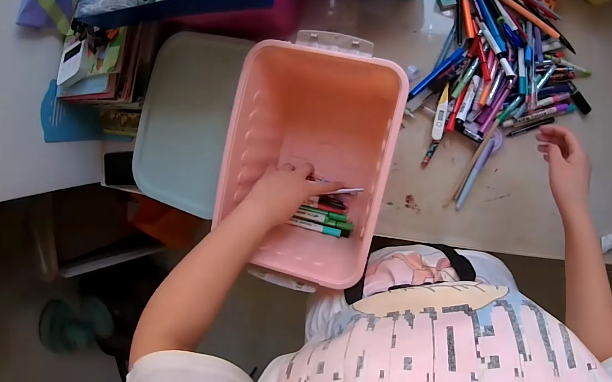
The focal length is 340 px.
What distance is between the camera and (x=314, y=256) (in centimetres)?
49.1

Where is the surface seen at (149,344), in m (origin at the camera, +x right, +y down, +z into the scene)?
(-0.179, 0.164, 0.318)

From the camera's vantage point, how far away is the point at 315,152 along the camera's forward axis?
59.7 centimetres

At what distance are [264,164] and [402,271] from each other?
26.9 cm

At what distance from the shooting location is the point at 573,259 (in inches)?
12.23

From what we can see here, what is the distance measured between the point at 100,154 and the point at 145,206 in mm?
493

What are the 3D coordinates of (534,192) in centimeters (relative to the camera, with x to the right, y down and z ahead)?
(41.6, 0.1, 51.9)

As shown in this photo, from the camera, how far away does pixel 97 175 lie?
2.401 feet

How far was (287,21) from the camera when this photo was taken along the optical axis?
0.545 meters

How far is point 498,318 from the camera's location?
9.13 inches

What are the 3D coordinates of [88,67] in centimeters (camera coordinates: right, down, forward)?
(-41.3, -22.3, 50.2)

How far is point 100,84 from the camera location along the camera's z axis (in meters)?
0.508

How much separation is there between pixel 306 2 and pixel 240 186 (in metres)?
0.369

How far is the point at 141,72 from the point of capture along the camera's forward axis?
581 mm

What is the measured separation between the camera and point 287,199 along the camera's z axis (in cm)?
47.4

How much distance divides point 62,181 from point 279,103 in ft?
2.028
